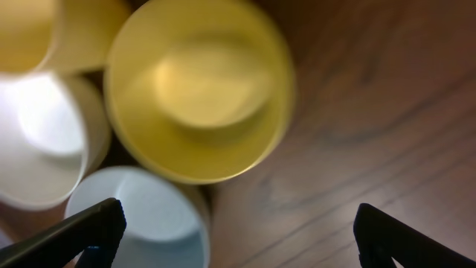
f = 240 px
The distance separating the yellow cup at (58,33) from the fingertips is five inches.
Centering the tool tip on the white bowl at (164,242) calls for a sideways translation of three inches left.
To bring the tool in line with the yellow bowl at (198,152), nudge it left.
